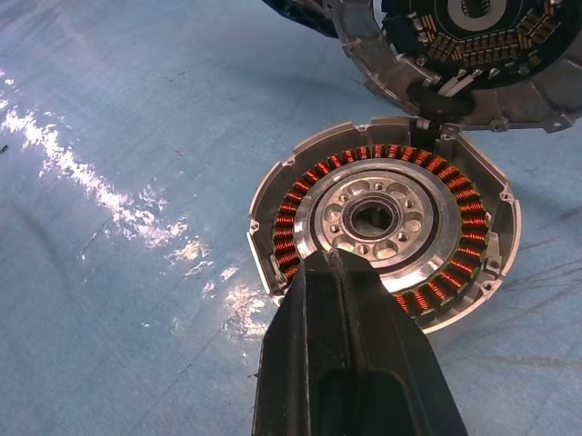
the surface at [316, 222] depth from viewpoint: 146 mm
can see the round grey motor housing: True
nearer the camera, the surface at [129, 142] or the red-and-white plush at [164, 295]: Red-and-white plush not visible
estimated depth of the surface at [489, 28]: 111 mm
